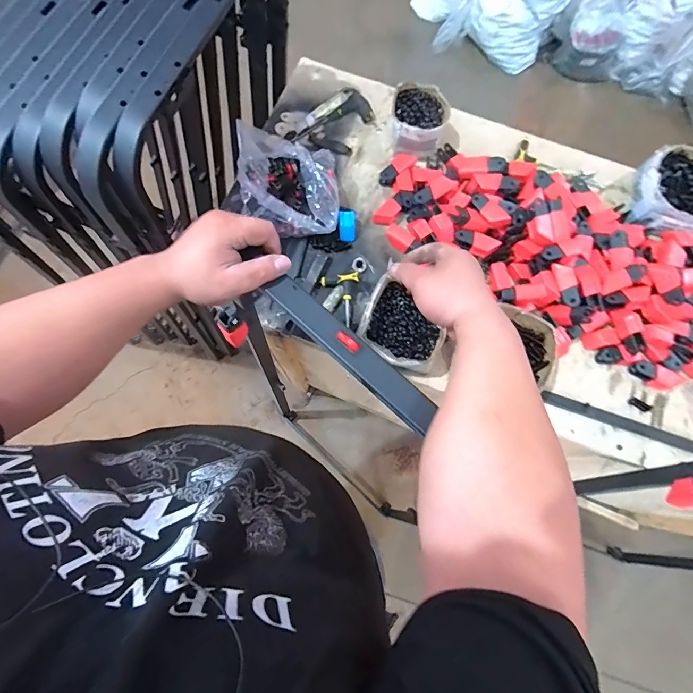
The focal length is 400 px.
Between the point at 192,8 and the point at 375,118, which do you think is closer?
the point at 192,8

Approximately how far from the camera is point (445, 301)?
1.277ft

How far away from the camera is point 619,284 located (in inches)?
28.73

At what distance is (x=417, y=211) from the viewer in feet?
2.587

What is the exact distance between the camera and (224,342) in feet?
4.768

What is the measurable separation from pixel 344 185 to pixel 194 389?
3.255 feet

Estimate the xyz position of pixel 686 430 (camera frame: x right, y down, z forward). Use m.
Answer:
(0.624, 0.155, 0.729)

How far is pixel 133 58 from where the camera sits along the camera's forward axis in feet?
1.650

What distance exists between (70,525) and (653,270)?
92.8cm

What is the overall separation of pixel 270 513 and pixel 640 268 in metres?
0.775

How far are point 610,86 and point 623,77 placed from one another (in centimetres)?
7.0

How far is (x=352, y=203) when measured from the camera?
2.704 feet

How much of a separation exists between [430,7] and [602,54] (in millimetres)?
928

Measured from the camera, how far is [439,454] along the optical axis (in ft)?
1.053

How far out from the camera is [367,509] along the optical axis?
1.322 meters

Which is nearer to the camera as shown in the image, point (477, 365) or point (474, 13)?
point (477, 365)

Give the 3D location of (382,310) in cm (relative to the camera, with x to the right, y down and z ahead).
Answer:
(6.5, -6.5, 72.3)

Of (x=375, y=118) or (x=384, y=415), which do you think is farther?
(x=384, y=415)

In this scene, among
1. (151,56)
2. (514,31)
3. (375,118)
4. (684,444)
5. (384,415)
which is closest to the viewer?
(151,56)

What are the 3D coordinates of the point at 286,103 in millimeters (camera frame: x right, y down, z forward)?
(-134, -544, 890)

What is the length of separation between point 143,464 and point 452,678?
25.7 centimetres

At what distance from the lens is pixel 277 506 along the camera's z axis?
0.315 metres

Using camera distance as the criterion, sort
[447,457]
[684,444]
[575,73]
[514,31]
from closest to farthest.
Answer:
[447,457] → [684,444] → [514,31] → [575,73]
